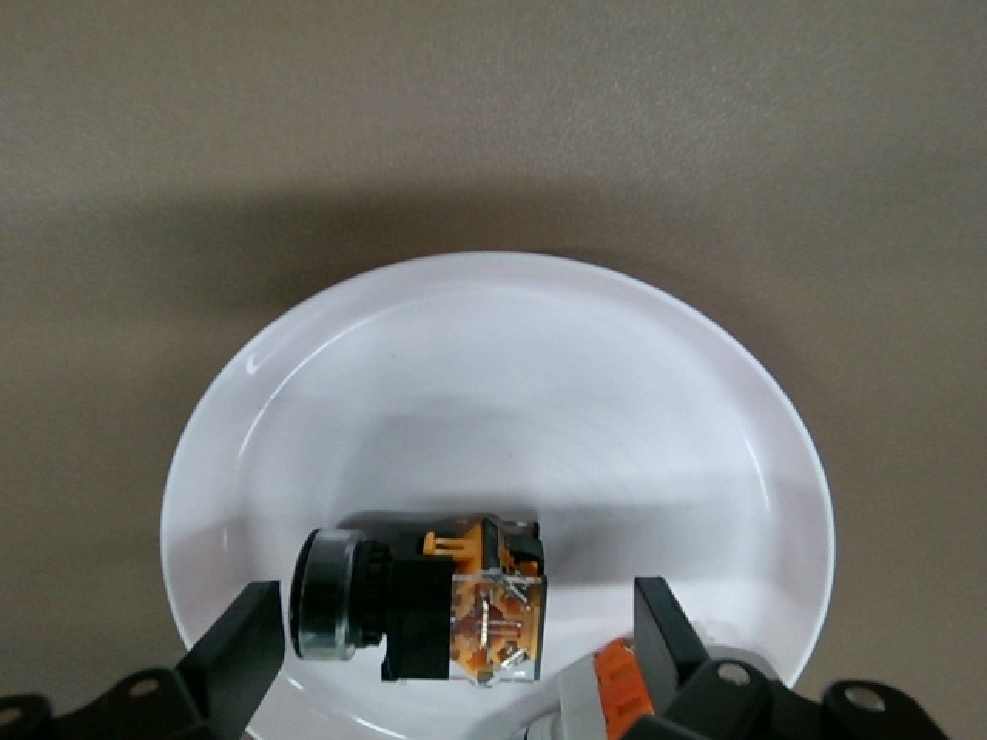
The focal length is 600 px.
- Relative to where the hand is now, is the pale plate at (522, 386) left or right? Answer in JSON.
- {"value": "right"}
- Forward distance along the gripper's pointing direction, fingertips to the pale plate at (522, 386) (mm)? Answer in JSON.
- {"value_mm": 7}
